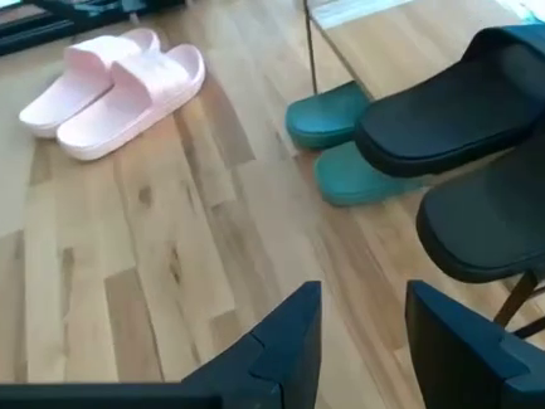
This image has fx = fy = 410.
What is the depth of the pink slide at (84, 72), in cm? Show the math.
Physical size ≈ 23.9 cm
Opposite edges: (24, 122), (138, 29)
Size in the image = √((138 - 24)² + (122 - 29)²) = 147 px
Depth = focal length × physical size / size in the image = 410 × 23.9 / 147 = 66.7 cm
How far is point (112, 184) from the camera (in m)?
0.544
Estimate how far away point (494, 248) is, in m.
0.267
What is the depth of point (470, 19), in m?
0.442
